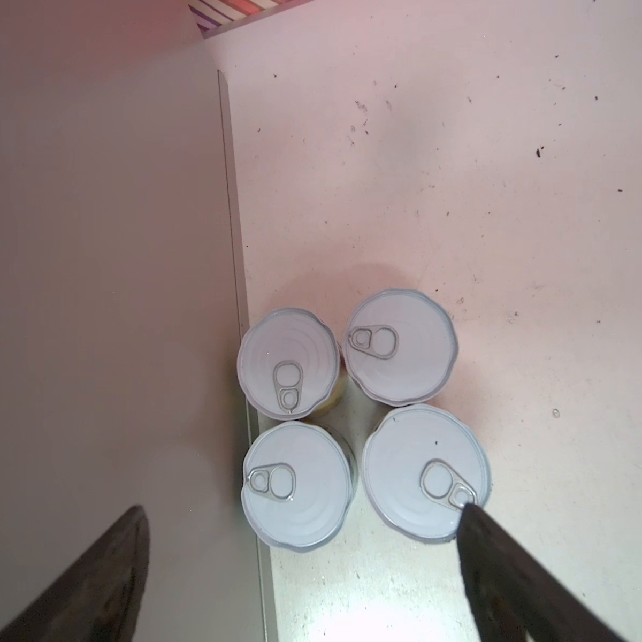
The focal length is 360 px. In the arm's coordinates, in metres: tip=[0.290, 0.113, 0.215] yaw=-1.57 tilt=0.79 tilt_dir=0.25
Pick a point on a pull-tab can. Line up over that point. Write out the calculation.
Pull-tab can: at (401, 337)
Where the gripper would land: (348, 471)
Offset right in the picture ~ 0.039 m
Offset up in the picture ~ 0.080 m
Picture right, in the arm's axes = (cos(yaw), sin(yaw)) = (cos(-1.57), sin(-1.57)) = (0.001, -1.000)
Picture up, in the arm's axes = (-sin(yaw), cos(yaw)) = (1.000, 0.001)
Move = offset right * picture right + offset up * picture up = 0.039 * (0.001, -1.000) + 0.080 * (1.000, 0.001) = (0.080, -0.039) m
New position = tip + move = (0.290, 0.113) + (0.080, -0.039) = (0.370, 0.074) m
Length of the move = sqrt(0.080**2 + (-0.039)**2) = 0.089 m
Already lined up (within 0.02 m)? 0.089 >= 0.02, so no
